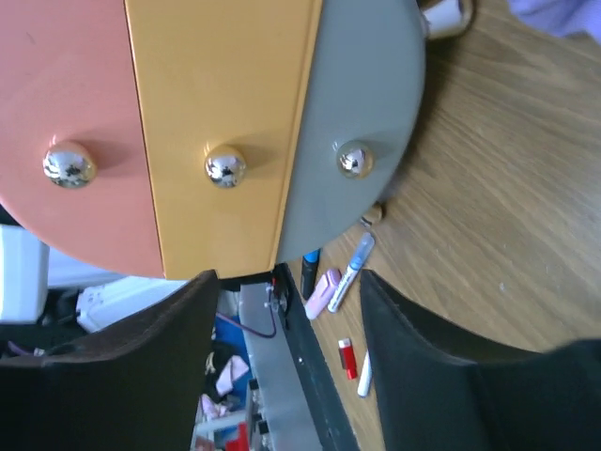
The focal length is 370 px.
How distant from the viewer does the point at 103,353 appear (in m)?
0.069

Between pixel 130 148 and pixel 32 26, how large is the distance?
0.058 metres

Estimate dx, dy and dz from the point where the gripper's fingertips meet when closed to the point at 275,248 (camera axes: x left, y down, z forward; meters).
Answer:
(0.014, -0.004, 0.124)

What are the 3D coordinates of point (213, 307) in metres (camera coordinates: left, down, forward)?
(0.033, 0.030, 0.138)

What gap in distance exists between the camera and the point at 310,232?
10.79 inches

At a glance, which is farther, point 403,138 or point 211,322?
point 403,138

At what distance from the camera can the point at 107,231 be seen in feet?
0.714

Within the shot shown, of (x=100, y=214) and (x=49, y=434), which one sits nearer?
(x=49, y=434)

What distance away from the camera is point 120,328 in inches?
3.49

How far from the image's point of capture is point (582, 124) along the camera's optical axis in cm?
15.4

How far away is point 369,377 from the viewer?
1.172 ft

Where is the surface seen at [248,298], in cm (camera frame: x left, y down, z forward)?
(15.2, 19.7, 102.7)

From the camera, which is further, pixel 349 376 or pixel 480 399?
pixel 349 376

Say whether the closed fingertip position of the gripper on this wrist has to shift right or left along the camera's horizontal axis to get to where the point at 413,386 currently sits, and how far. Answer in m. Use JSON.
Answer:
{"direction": "right", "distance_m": 0.028}

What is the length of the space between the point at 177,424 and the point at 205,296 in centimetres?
4.0

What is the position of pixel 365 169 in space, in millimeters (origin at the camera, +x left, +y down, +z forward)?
(-38, -35, 222)

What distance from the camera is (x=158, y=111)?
169 mm

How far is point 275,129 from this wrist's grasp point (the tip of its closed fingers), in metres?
0.084

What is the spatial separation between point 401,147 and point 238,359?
2.010m

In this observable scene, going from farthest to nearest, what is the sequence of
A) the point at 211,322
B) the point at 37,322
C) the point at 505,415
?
1. the point at 37,322
2. the point at 211,322
3. the point at 505,415

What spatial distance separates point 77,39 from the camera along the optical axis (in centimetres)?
14.1

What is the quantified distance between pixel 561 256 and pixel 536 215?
0.022m

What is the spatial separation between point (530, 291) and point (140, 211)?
213 millimetres

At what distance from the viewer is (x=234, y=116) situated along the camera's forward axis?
7.14 inches

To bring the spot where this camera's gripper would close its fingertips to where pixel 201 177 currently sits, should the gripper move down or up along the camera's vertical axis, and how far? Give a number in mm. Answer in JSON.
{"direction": "up", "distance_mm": 47}

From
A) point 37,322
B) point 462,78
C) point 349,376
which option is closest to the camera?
point 462,78

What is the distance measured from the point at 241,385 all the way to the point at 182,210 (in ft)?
6.643
